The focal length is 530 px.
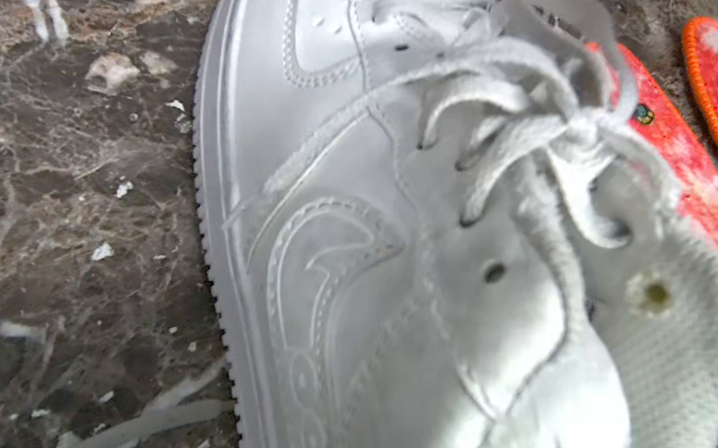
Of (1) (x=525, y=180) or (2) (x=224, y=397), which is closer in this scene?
(1) (x=525, y=180)

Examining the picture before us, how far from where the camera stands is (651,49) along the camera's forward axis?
309 millimetres

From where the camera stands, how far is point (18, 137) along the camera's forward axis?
16.6 centimetres

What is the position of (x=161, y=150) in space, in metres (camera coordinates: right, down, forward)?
(-0.065, -0.023, 0.181)

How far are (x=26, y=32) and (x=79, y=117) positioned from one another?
3.1cm

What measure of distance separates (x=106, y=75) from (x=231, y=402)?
0.109 meters

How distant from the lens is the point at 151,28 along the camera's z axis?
7.61 inches

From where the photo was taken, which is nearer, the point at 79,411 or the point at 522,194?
the point at 522,194

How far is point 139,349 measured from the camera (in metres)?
0.160

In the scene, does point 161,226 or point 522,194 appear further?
point 161,226

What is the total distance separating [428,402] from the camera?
80 millimetres

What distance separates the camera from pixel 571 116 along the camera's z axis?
0.332 feet

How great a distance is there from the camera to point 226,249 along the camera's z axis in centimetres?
14.9

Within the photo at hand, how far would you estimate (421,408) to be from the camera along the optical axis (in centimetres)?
8.1

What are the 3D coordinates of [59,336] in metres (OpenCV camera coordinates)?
(-0.084, 0.030, 0.154)

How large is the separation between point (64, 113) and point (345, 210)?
0.345ft

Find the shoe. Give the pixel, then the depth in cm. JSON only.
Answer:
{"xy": [374, 175], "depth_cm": 12.6}

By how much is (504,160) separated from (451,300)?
2.9 cm
